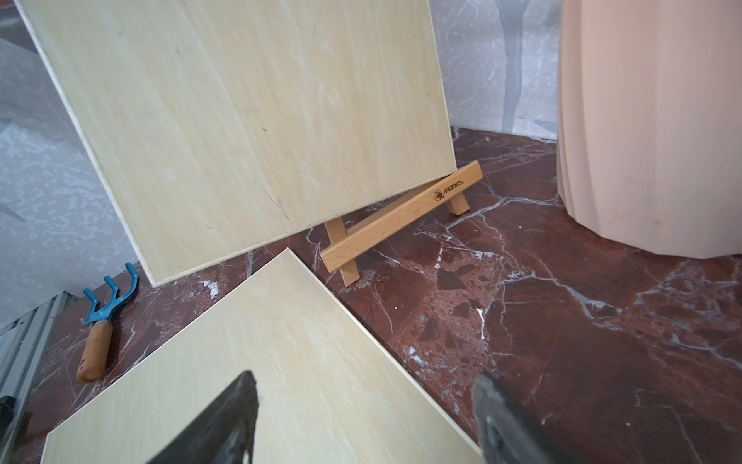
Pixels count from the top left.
Input: Report the depth value at the small beech easel. Reply in plain English.
Output: In this image, the depth of the small beech easel is roughly 269 millimetres.
Input: Is the small beech easel to the gripper's left or to its right? Reply in plain English.
Output: The side of the gripper that the small beech easel is on is the right.
